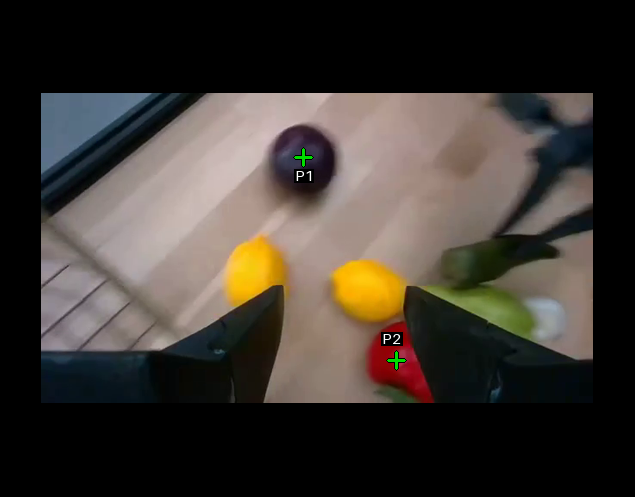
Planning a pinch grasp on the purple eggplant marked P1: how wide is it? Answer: Roughly 61 mm
